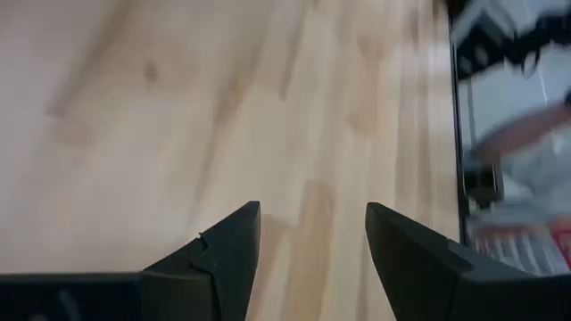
[INFO] camera depth of the point at [58, 240]: 19 centimetres
[INFO] the point at [351, 55] distance to camera: 40 centimetres
[INFO] dist the point at [265, 53] to the point at [274, 179]: 15 centimetres
[INFO] depth of the point at [265, 53]: 32 centimetres
[INFO] closest between the point at [516, 24] and the point at [407, 293]: the point at [407, 293]
[INFO] farther from camera (the point at [274, 179] vs the point at [511, 27]): the point at [511, 27]
